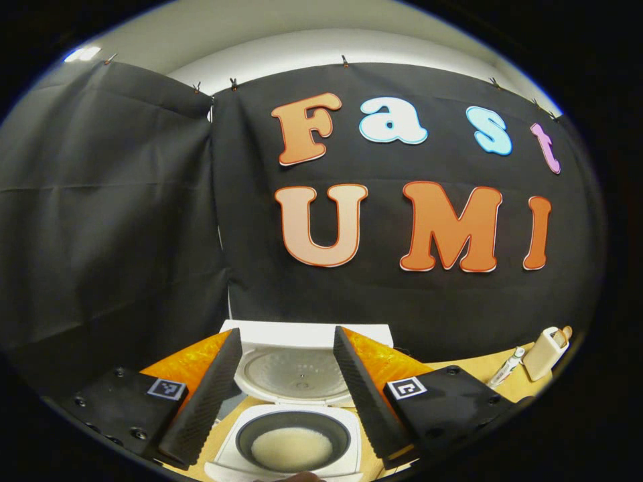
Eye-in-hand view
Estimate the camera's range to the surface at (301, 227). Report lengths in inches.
30.1 in
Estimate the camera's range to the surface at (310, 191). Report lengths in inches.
29.0 in
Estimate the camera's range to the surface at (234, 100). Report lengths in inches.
31.7 in
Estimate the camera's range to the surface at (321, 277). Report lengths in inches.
29.7 in
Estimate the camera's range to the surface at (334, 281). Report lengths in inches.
29.0 in
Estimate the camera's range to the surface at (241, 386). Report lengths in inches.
10.9 in
